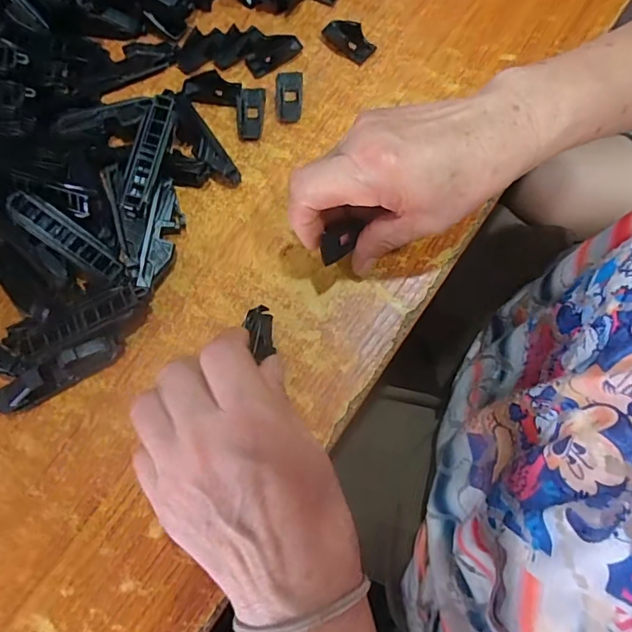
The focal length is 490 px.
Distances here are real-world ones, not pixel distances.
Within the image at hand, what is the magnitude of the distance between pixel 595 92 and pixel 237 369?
22.8 centimetres

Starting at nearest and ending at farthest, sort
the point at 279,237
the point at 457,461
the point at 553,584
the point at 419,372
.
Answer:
1. the point at 553,584
2. the point at 279,237
3. the point at 457,461
4. the point at 419,372

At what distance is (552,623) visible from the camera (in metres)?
0.205

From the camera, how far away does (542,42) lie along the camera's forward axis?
0.348 metres

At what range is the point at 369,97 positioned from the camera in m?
0.345

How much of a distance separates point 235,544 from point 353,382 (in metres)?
0.113

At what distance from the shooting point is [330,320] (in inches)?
11.92

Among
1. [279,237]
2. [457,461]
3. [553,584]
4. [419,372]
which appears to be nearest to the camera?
[553,584]

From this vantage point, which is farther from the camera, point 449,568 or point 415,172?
point 449,568

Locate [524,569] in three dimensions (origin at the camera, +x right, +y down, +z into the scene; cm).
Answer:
(9.6, 11.6, 22.6)

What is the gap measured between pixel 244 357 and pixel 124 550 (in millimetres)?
137

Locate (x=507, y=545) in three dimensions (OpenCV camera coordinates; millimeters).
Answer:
(94, 113, 242)

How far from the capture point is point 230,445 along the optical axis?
0.210 m

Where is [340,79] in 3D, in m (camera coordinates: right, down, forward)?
(0.018, -0.173, 0.350)

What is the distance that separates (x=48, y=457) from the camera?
29.3 centimetres

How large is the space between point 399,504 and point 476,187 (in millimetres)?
269

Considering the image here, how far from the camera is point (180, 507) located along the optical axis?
21.9 cm

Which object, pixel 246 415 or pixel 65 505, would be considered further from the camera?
pixel 65 505

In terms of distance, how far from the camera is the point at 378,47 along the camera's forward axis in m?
0.354

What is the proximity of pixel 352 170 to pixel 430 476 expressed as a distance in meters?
0.283

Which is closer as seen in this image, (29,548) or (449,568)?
(29,548)

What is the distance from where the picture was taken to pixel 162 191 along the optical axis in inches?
12.44

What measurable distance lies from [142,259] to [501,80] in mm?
231
